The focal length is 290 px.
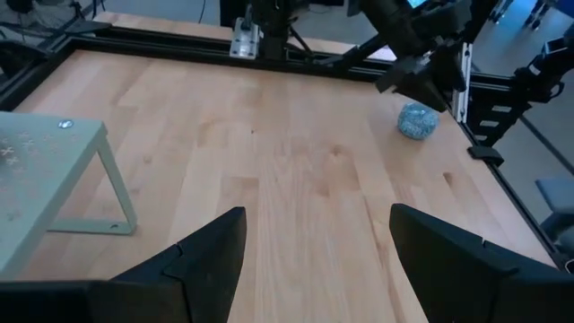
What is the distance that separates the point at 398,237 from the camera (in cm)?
10.0

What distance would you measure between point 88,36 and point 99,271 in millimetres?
466

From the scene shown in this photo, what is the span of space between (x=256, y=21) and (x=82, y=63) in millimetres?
314

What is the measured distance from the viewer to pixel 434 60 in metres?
0.455

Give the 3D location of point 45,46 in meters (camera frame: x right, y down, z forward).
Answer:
(-0.409, -0.198, 0.481)

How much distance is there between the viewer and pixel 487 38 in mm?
3379

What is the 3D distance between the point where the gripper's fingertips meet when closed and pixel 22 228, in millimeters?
163

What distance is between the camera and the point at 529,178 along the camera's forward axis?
183.4cm

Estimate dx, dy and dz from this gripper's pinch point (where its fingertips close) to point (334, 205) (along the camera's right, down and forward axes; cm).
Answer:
(4.8, 3.3, 26.3)

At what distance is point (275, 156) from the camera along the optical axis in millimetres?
416

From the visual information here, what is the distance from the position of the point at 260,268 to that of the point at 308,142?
8.39 inches

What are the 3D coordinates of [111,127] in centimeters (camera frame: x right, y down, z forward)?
(-25.1, -5.2, 40.6)

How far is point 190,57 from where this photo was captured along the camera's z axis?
553 mm

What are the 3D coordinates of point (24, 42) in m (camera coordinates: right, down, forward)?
(-0.421, -0.193, 0.457)

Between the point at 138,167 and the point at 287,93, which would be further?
the point at 287,93

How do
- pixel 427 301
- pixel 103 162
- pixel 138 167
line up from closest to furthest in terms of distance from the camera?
pixel 427 301
pixel 103 162
pixel 138 167

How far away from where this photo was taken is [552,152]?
6.731 ft

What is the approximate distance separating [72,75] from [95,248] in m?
0.336

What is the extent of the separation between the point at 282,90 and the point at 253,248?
1.048ft

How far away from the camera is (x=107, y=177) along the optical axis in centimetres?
34.8

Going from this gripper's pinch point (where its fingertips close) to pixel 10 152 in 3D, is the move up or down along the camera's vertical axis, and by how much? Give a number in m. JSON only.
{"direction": "up", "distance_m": 0.027}

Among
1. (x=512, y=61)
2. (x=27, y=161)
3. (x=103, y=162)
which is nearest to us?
(x=27, y=161)

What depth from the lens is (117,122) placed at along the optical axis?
415 millimetres

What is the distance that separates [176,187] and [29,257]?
198 mm

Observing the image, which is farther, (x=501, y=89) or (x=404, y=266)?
(x=501, y=89)

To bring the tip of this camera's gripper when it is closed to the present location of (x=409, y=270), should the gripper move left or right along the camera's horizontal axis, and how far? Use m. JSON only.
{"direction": "right", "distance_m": 0.029}

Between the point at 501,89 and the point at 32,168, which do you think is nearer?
the point at 32,168
